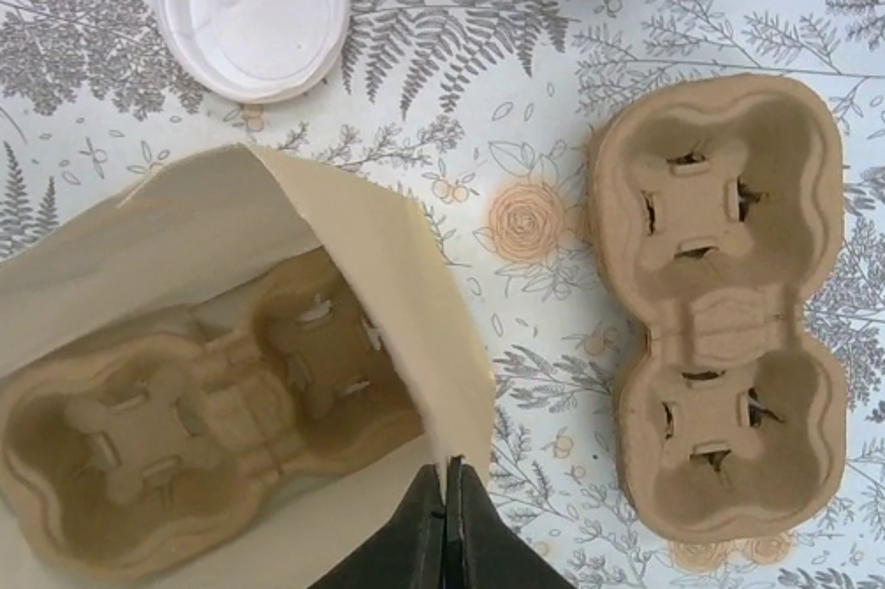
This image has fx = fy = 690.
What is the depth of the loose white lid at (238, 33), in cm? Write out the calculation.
Physical size ≈ 8.8 cm
Edge pixels: (164, 33), (345, 33)
Size in the image = 345 − 164 = 181 px
Distance = focal length × physical size ÷ size in the image = 690 × 8.8 ÷ 181 = 33.5 cm
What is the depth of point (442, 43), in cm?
34.3
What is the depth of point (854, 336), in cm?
38.1
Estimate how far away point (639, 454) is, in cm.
33.3
